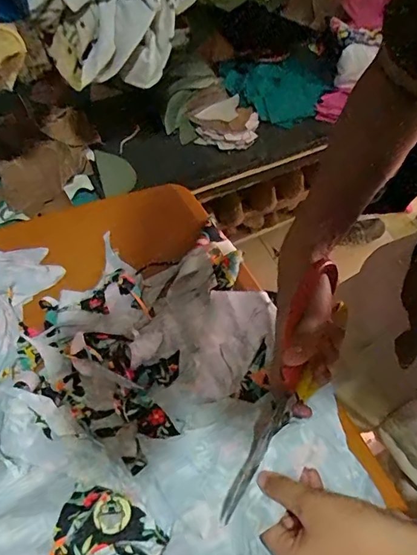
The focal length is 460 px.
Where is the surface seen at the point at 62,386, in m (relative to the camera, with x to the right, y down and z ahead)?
(-0.130, 0.098, 0.411)

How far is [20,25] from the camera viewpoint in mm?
454

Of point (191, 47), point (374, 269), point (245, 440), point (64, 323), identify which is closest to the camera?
point (245, 440)

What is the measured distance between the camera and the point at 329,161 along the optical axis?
1.292 feet

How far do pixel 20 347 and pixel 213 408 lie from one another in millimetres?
196

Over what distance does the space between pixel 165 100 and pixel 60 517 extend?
0.619 m

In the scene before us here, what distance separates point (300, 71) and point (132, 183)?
0.376 meters

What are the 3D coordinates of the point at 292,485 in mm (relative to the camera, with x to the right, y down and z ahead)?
(59, 147, 325)

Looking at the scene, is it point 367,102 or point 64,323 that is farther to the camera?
point 64,323

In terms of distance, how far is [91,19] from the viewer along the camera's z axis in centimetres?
47.8

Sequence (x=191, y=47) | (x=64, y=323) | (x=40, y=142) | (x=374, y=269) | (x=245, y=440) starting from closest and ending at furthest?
(x=245, y=440) → (x=64, y=323) → (x=374, y=269) → (x=40, y=142) → (x=191, y=47)

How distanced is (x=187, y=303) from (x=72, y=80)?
27.8 cm

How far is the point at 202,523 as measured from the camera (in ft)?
1.149

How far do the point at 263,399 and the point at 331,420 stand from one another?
0.063 meters

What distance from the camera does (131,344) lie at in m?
0.430

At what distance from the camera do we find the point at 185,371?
429 mm

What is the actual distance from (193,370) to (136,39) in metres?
0.363

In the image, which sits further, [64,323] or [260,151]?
[260,151]

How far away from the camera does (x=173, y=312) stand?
1.506 feet

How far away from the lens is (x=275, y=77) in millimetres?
801

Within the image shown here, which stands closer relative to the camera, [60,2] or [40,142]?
[60,2]

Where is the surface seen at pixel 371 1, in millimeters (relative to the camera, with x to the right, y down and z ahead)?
(344, -582, 966)

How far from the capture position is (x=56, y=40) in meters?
0.489
